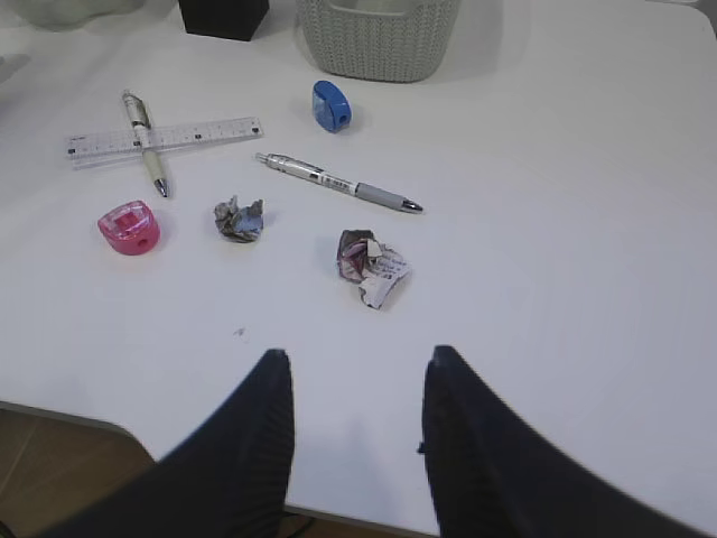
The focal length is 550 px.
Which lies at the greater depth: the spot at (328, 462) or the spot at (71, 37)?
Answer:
The spot at (71, 37).
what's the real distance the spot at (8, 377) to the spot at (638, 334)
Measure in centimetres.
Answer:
41.2 centimetres.
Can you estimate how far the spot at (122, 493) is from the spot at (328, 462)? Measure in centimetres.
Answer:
27.0 centimetres.
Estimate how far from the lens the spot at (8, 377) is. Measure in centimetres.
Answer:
35.3 centimetres.
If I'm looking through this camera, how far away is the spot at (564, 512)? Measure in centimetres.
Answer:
6.3 centimetres.
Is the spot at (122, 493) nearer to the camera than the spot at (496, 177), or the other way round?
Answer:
The spot at (122, 493).
